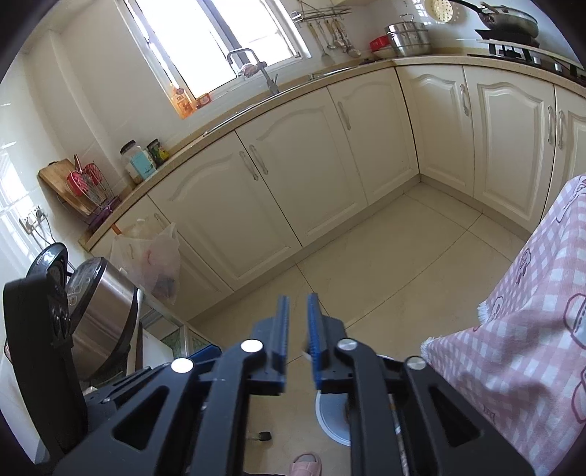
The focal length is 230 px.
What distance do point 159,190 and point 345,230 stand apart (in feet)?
3.083

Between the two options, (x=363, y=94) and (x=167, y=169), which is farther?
(x=363, y=94)

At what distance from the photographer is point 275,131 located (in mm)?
807

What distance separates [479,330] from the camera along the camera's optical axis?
0.157m

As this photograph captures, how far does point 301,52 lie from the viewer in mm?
1138

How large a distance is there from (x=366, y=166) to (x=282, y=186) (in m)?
0.442

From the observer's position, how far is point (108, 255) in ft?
2.500

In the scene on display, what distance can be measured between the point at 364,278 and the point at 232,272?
2.056 ft

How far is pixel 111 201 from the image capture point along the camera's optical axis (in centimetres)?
84.3

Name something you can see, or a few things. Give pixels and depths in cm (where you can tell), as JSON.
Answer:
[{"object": "pink slipper", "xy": [306, 463]}, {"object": "plastic bag", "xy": [154, 256], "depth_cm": 75.2}, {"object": "steel cooker", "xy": [103, 315]}]

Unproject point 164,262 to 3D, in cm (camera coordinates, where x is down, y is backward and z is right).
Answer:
(6.7, -78.6, -51.7)

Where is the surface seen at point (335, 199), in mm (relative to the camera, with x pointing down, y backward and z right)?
(-222, -1081, 194)

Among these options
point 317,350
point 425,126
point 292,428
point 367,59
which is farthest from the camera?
point 367,59

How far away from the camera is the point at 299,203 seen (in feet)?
3.349

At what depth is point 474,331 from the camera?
0.170 meters

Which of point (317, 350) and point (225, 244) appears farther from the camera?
point (225, 244)

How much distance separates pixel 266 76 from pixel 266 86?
0.137 meters

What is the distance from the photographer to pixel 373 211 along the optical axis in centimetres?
122.1
